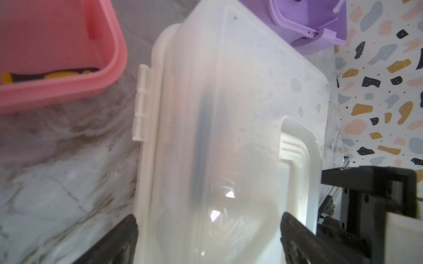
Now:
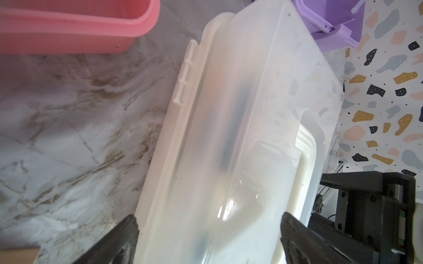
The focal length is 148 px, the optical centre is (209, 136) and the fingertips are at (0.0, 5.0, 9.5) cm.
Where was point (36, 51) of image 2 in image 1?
[7, 112]
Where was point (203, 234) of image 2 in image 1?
out of view
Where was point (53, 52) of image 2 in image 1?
[26, 108]
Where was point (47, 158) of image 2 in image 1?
[29, 218]
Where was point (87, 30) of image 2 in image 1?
[49, 93]
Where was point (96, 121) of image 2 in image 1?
[79, 169]
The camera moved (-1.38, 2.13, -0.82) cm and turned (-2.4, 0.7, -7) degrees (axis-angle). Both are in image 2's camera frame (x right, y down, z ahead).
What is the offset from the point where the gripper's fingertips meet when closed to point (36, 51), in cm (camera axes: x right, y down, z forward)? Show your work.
Match in image 1: (7, 112)
Lens distortion: small
Corrected for the turn = (7, 112) rotated by (2.4, -0.7, 7) degrees = (4, 80)
Disparity in x = 4 - 36 = -32 px
Pixels from centre = 4 - 209 = -205 px
Depth = (focal length * move right - pixels from centre * move ahead) / disparity = (148 * (-1.38) - (-205) * (-0.82)) / (-32) = (-204.24 - 168.1) / (-32) = -372.34 / (-32) = 11.6 cm
Right of the camera ~ -13.5 cm
Down from the camera ~ -6.3 cm
Offset = (right, down, depth) - fingertips = (-13.5, -6.3, 11.6) - (0.0, 5.0, 9.5) = (-13.5, -11.3, 2.1) cm
If I closed now, would that point be between the fingertips? no
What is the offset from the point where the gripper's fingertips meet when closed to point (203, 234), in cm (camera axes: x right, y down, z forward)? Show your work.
Match in image 1: out of view, so can't triangulate
Depth by eye ~ 9.3 cm
Right of the camera ~ -0.4 cm
Down from the camera ~ 5.8 cm
Offset = (right, down, depth) - fingertips = (-0.4, 5.8, 9.3) - (0.0, 5.0, 9.5) = (-0.4, 0.8, -0.2) cm
If I closed now, would that point be between the fingertips? yes
